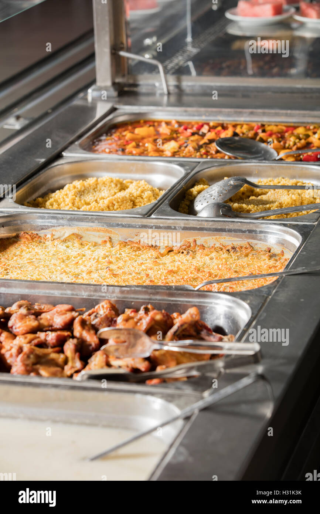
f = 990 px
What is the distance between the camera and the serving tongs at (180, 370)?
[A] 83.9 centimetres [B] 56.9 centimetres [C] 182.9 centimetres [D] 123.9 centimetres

D

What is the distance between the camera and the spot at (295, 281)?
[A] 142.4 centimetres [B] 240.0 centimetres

A

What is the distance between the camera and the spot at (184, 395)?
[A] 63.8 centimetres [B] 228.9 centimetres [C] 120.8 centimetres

C

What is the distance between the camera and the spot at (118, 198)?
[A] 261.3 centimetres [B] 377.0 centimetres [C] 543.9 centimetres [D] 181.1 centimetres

D

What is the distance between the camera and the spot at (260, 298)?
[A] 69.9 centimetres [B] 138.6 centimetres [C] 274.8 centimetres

B

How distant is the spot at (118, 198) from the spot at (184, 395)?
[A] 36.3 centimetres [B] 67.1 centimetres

B

